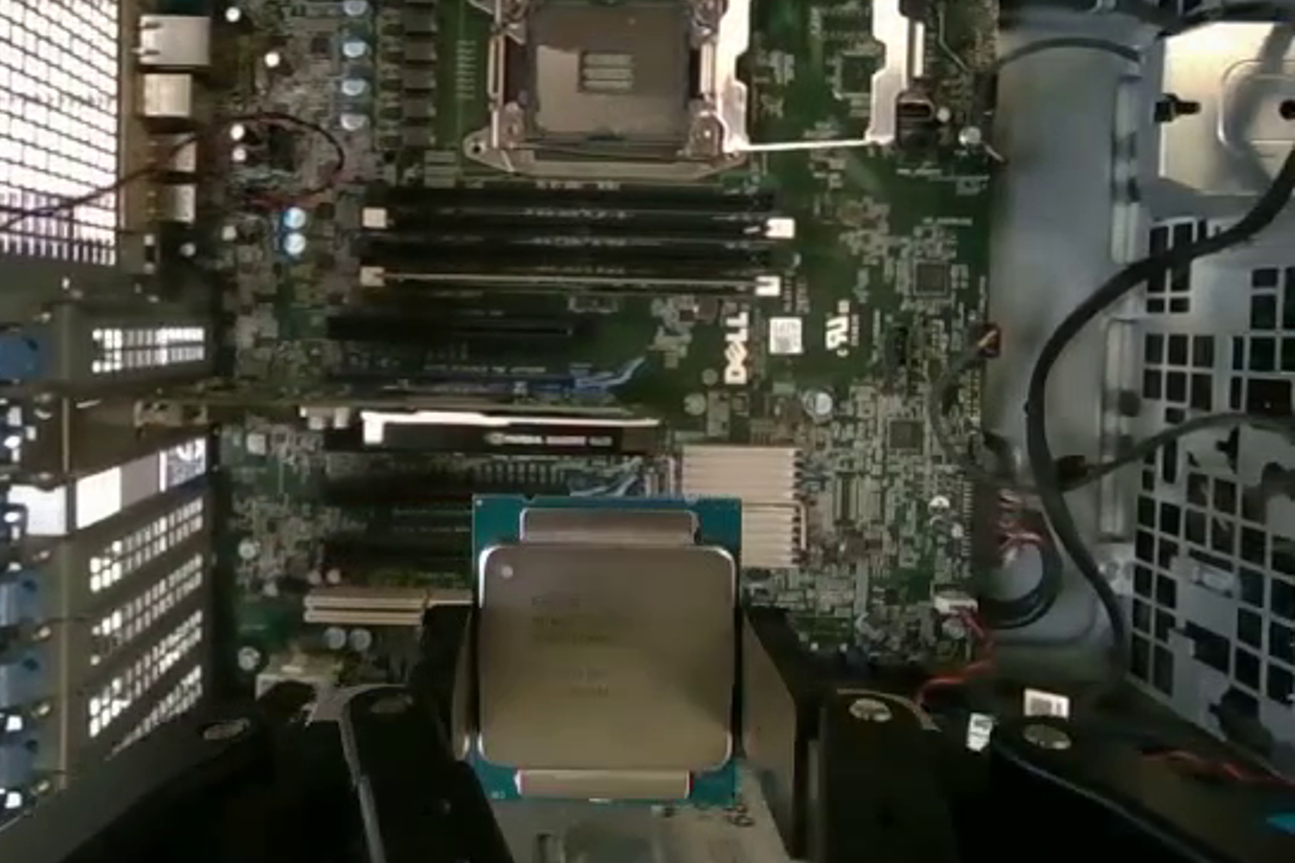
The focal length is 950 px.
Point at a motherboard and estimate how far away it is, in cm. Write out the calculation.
Position in the image: (597, 199)
Opposite edges: (216, 253), (986, 229)
Apparent span = sqrt((986 - 216)^2 + (253 - 229)^2) = 770 px
Physical span ≈ 28.5 cm
Depth = focal length * physical span / apparent span = 950 * 28.5 / 770 = 35.2 cm
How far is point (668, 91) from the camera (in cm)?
34.3
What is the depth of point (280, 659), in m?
0.351
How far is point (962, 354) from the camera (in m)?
0.348
